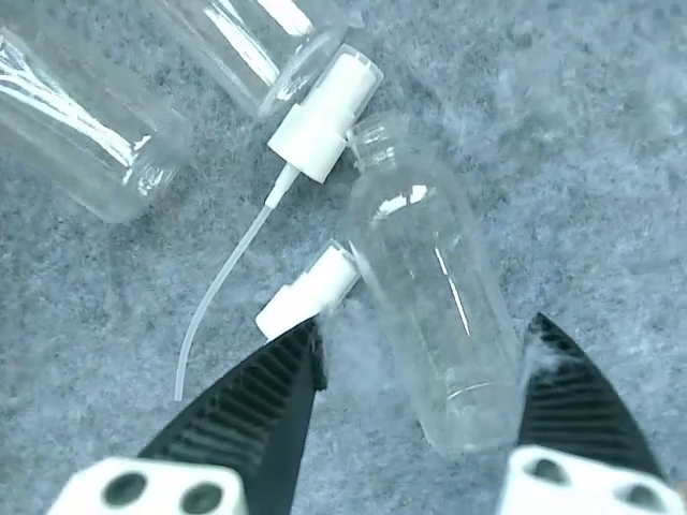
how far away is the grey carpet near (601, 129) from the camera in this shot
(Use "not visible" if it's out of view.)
~171 mm.
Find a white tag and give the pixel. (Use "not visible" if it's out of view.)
not visible
